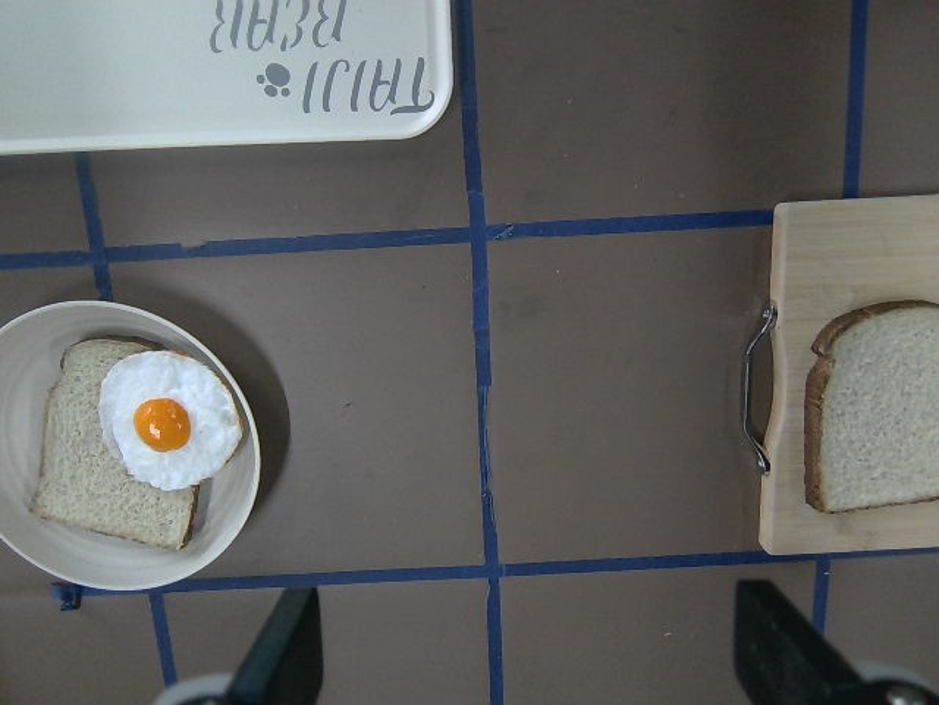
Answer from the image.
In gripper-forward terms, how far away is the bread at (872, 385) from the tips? Looks like 0.277 m.
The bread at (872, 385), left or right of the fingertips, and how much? 0.242 m right.
